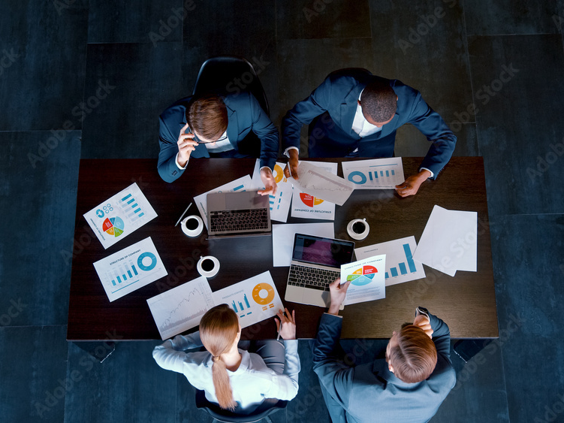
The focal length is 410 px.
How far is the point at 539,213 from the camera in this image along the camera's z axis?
285cm

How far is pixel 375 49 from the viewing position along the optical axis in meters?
3.08

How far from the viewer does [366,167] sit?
207cm

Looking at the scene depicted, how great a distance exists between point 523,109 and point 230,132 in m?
2.18

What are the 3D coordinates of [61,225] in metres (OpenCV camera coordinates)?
(-1.49, 0.10, 2.76)

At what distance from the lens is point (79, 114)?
2.91m

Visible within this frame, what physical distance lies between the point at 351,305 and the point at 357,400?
39 cm

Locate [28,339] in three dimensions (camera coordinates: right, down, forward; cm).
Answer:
(-162, 82, 260)

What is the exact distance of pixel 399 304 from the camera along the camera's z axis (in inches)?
73.6

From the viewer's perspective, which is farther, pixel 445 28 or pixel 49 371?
pixel 445 28

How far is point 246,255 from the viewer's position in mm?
1906

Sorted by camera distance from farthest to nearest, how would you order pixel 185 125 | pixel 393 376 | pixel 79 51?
1. pixel 79 51
2. pixel 185 125
3. pixel 393 376

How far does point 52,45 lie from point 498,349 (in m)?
3.73

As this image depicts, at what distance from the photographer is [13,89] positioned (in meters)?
2.95

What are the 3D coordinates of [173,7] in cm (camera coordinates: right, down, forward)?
(-82, -153, 310)

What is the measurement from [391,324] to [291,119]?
1.17 meters

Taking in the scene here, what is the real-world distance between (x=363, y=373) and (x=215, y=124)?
1.26 metres

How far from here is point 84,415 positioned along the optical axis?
2.52 m

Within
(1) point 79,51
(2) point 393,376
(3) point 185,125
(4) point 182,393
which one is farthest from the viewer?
(1) point 79,51

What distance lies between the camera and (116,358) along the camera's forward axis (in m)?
2.57

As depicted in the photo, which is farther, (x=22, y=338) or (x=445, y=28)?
(x=445, y=28)

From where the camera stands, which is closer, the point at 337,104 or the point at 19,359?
the point at 337,104

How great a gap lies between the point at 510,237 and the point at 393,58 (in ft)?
4.92
